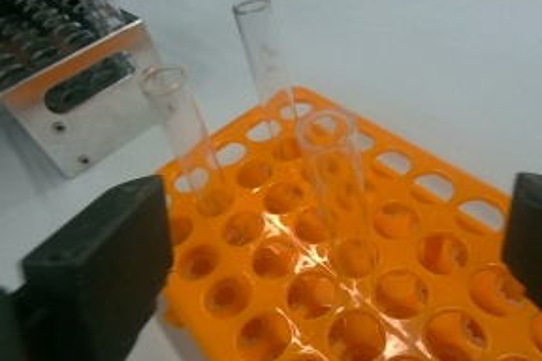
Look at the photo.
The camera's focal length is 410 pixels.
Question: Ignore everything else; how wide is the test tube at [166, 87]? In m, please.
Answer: It measures about 0.014 m.

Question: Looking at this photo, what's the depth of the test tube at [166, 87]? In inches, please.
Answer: Somewhere near 5.4 in.

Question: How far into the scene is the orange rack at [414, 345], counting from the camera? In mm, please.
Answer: That's 131 mm.

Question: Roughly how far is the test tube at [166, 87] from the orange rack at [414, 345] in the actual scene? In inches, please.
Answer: Around 4.6 in.

